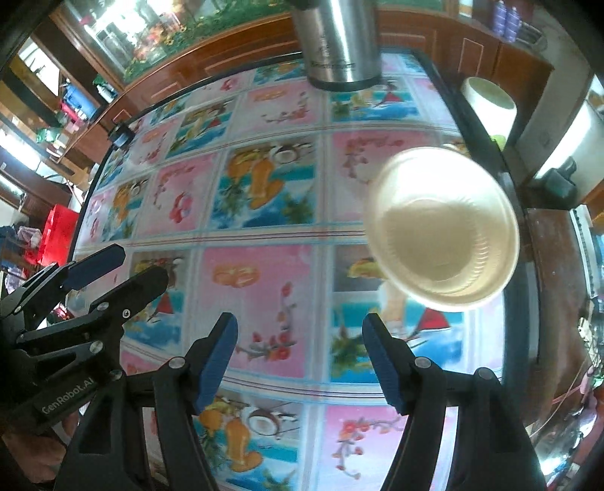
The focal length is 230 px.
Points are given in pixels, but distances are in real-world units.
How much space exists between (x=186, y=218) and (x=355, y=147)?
22.6cm

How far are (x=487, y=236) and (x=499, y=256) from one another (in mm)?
31

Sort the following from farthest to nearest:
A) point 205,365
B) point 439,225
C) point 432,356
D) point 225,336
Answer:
point 439,225
point 432,356
point 225,336
point 205,365

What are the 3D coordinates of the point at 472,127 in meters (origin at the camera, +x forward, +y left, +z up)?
(0.213, -0.232, 0.173)

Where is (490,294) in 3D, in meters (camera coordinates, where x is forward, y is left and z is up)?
(0.126, -0.139, -0.028)

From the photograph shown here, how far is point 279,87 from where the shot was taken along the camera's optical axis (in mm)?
319

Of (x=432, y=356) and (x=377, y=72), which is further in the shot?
(x=377, y=72)

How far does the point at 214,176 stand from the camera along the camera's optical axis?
0.283 metres

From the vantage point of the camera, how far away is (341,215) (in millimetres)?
224

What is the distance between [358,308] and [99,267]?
0.213m

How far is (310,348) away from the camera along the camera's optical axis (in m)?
0.194

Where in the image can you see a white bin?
[489,101]

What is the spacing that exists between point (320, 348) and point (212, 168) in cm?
26.4

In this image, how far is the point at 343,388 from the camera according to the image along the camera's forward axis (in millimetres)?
176

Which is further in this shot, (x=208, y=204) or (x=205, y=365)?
(x=208, y=204)

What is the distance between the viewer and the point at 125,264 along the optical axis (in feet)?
0.927

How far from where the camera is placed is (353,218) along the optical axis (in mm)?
220

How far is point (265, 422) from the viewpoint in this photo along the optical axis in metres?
0.179
